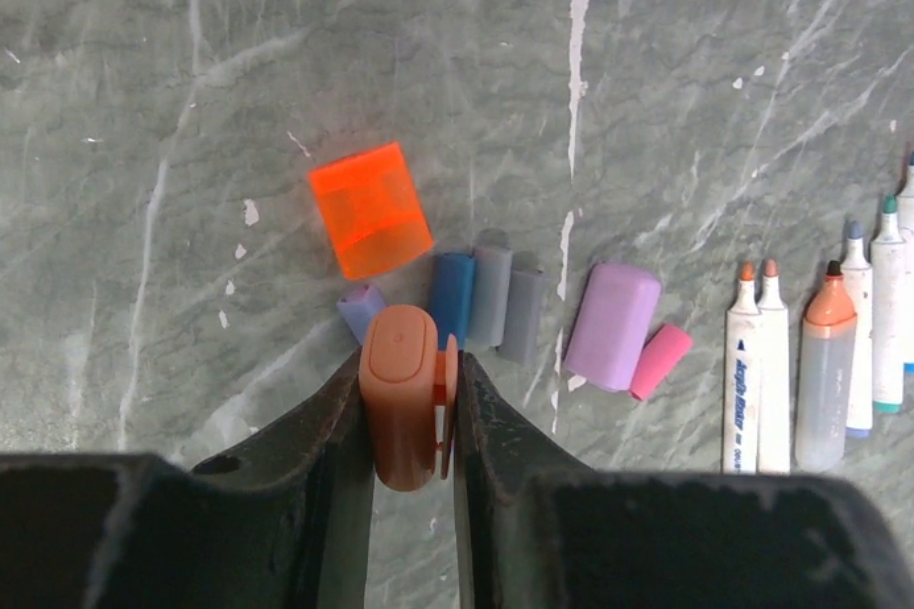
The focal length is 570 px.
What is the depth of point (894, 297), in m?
0.256
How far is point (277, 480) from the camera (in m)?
0.068
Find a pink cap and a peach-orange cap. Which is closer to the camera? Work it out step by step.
Pink cap: pixel (671, 342), depth ~ 21.3 cm
Peach-orange cap: pixel (364, 193), depth ~ 15.0 cm
Compare the depths: 15.0 < 21.3
Closer to the camera: peach-orange cap
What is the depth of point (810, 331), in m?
0.244
